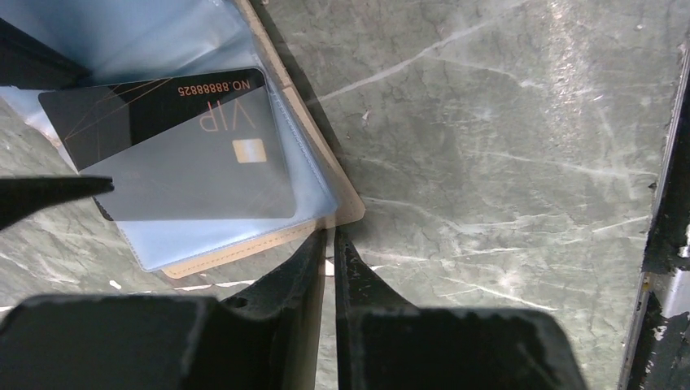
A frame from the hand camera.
Question: Which of point (629, 343) and point (185, 149) is at the front, depth-wise?
Answer: point (185, 149)

Question: Is point (355, 181) or is point (45, 205) the farther one from the camera?
Answer: point (355, 181)

Question: What's the camera's distance to point (631, 355)? (in cm)
Answer: 17.0

Question: How far does the camera sit from point (494, 253)? (in cm)
Answer: 14.5

Question: How far into the scene is point (390, 214), counting from the camera? (in cm)
Answer: 14.0

Question: Distance of point (185, 149) relative to point (355, 181)? (in cm)
Answer: 6.3

Question: How far is point (390, 214) from point (494, 253)? (in cm)
Answer: 4.7

Question: Find the real distance, not the image one, between point (631, 355) and point (629, 343). (in cm)
Answer: 1.1

